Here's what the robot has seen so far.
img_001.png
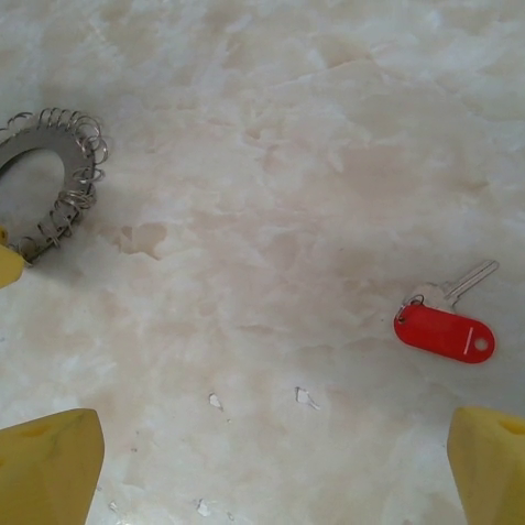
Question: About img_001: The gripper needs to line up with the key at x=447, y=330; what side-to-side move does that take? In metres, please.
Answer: About 0.087 m right, I think.

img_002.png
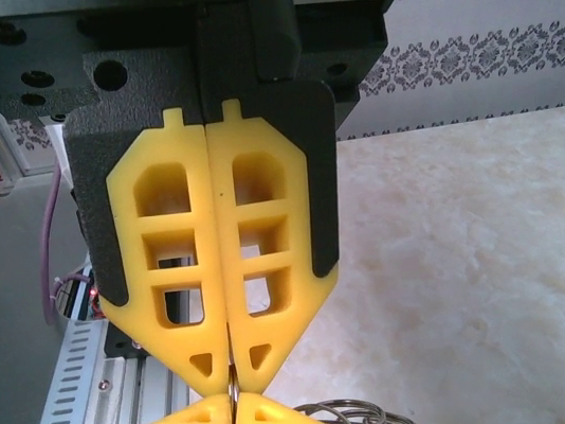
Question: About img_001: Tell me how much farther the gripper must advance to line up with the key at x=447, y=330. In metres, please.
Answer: I'd say 0.112 m.

